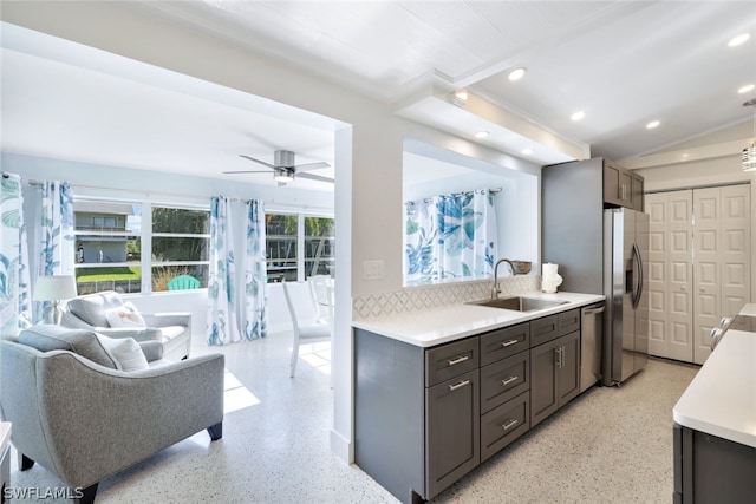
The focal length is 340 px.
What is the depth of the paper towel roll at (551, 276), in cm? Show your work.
Endpoints: (551, 262), (551, 293)
True span ≈ 31.9 cm
Apparent span = 293 − 262 = 31 px
Depth = focal length × true span / apparent span = 340 × 31.9 / 31 = 349.9 cm
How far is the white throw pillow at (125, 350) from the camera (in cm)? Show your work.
Endpoints: (95, 333), (148, 366)
True span ≈ 40.0 cm
Apparent span = √((148 − 95)² + (366 − 333)²) = 62 px
Depth = focal length × true span / apparent span = 340 × 40.0 / 62 = 219.4 cm
